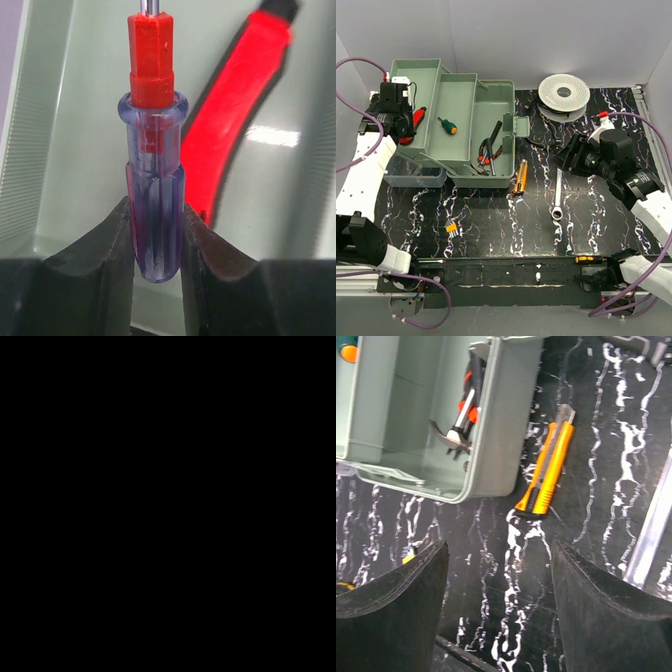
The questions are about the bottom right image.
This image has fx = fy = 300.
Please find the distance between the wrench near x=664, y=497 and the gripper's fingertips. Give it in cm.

22.3 centimeters

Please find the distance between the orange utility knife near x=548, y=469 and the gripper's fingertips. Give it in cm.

22.6 centimeters

